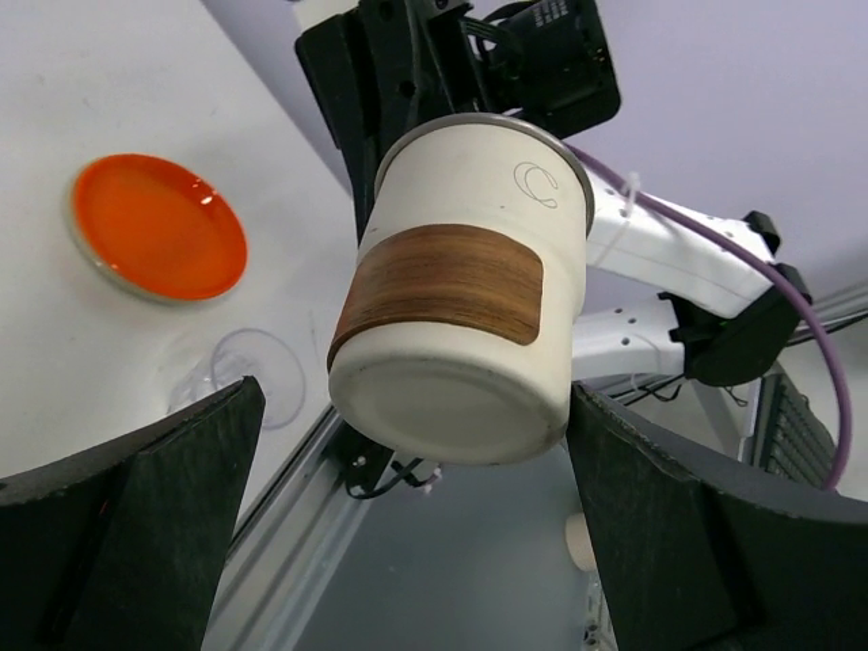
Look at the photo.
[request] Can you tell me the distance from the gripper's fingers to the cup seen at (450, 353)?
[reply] 35 millimetres
